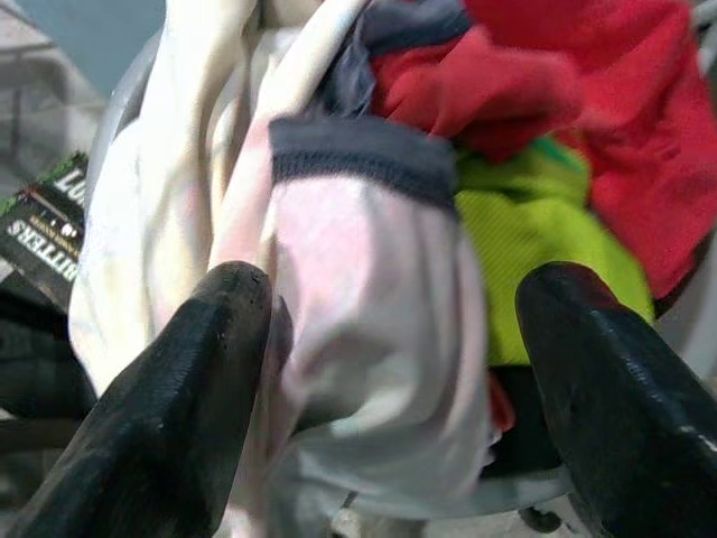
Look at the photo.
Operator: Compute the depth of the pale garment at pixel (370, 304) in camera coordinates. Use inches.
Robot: 3.6in
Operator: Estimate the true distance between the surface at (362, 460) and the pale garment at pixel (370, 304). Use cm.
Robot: 4.9cm
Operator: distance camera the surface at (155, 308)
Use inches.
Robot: 5.5in
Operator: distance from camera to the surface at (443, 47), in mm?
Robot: 169mm
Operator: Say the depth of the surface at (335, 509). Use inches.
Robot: 6.0in
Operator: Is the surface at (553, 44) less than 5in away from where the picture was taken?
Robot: No
